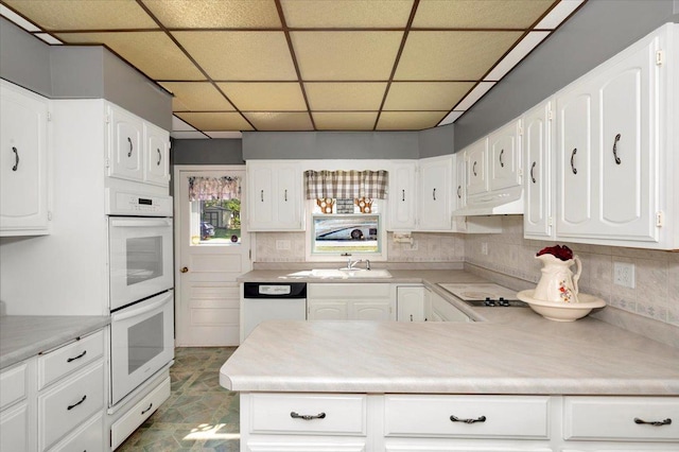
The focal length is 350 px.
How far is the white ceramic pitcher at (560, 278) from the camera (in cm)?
184.1
